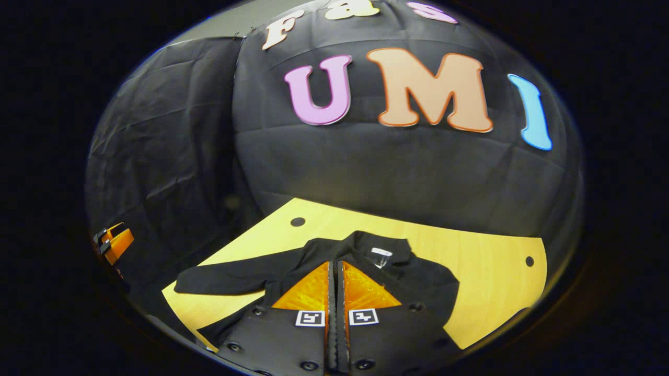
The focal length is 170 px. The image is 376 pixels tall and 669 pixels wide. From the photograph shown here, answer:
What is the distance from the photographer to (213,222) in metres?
0.73

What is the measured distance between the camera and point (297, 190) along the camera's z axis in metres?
0.78

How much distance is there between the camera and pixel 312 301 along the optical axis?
77 mm

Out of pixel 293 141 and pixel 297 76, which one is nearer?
pixel 297 76

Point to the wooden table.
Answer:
(486, 271)

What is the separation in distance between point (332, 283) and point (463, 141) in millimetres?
505

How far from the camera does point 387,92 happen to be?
376mm

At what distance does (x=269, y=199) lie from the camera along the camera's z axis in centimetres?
90.5

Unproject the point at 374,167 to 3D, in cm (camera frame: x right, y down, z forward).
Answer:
(14.5, -13.7, 54.3)

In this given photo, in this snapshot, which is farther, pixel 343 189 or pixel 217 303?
pixel 343 189

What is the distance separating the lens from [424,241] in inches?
14.94

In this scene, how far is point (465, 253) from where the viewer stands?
0.31 meters

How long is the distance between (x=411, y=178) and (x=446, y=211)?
0.580 feet

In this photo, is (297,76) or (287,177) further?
(287,177)

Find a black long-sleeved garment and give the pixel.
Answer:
(413,282)

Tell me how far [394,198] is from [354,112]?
350 millimetres

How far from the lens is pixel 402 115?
0.40 m

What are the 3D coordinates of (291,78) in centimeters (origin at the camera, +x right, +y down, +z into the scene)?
(-14.2, -52.1, 45.8)

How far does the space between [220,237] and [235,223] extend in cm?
13.2
